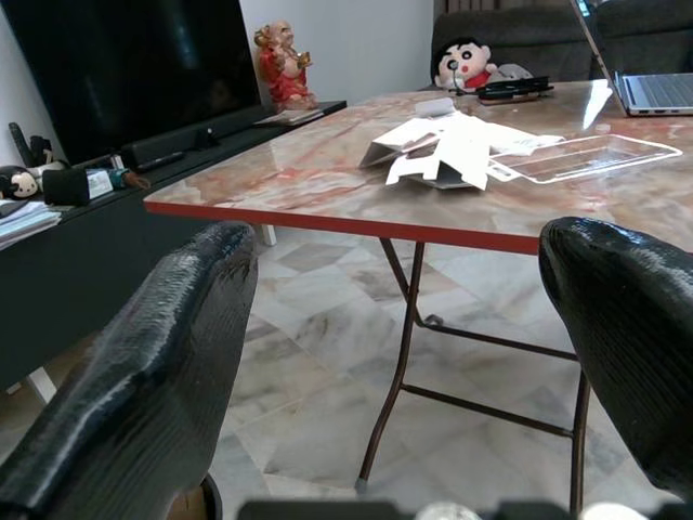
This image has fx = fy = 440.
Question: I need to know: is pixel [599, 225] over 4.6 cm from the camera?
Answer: Yes

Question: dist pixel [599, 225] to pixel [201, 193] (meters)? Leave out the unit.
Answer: 0.622

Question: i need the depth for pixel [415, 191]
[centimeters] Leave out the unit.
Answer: 52.3

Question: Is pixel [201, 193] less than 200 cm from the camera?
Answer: Yes

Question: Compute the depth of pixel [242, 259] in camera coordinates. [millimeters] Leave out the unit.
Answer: 87

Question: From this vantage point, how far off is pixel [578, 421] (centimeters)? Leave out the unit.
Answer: 85.7

